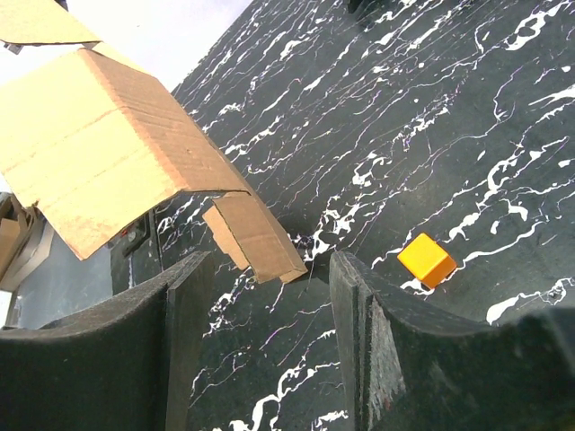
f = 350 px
What depth would a depth sensor at the camera report for pixel 369,223? No need to be exact.
35 cm.
Who's closer to the camera, pixel 508,259 or pixel 82,393?
Pixel 82,393.
Could you estimate how far pixel 420,149 is from the camera? No need to be exact.
35 cm.
Check: pixel 67,337 nearer than 2.8 cm to camera?
Nope.
Which is at a greater distance from the camera, pixel 207,18 or pixel 292,68?
Pixel 207,18.
dist pixel 508,259 to pixel 292,68? No need to be exact.
42 cm.
